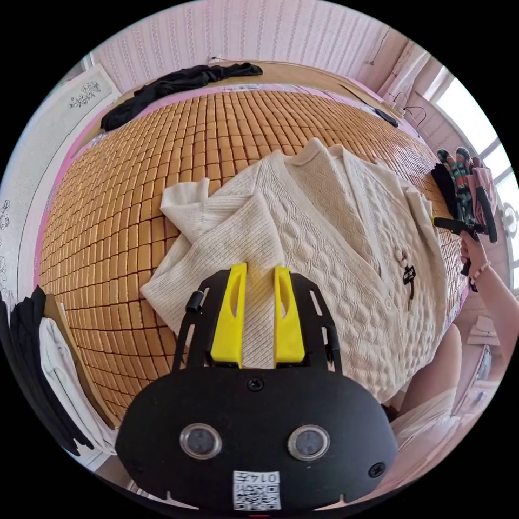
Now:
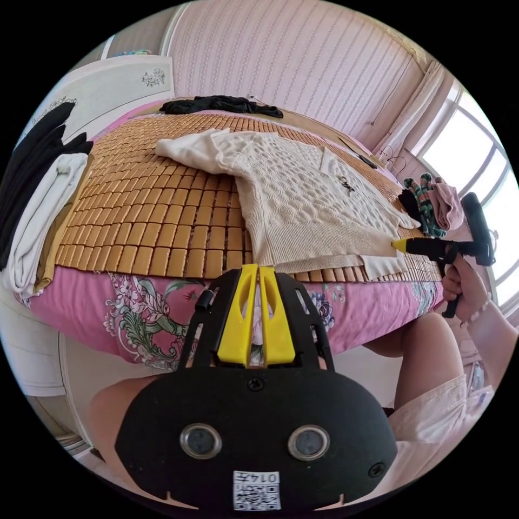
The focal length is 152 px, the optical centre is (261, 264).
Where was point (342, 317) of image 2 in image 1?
hidden
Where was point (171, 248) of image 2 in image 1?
hidden
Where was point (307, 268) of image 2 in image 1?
hidden
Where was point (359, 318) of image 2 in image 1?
hidden
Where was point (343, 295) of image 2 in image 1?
hidden
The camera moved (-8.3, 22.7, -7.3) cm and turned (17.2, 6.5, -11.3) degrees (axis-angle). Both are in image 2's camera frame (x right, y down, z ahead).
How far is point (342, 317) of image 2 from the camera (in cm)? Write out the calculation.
In image 1: hidden, so can't triangulate
Depth ~ 21.2 cm
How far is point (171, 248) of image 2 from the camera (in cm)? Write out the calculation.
In image 1: hidden, so can't triangulate
Depth ~ 18.6 cm
